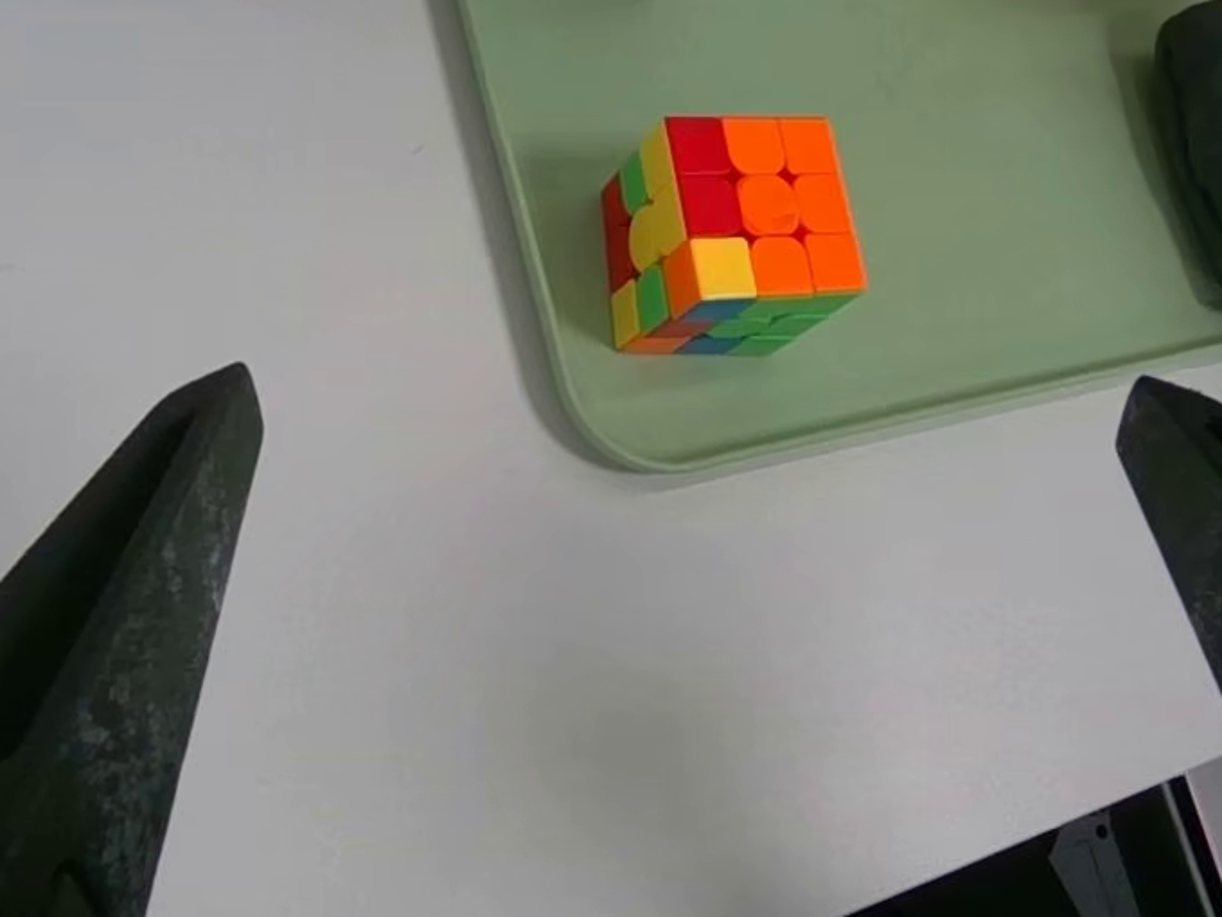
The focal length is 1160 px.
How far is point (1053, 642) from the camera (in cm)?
39.8
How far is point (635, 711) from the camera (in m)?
0.341
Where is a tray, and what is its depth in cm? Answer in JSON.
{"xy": [852, 11], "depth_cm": 42.9}
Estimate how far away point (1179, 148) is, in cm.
45.7
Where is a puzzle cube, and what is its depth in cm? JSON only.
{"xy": [723, 204], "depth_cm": 32.3}
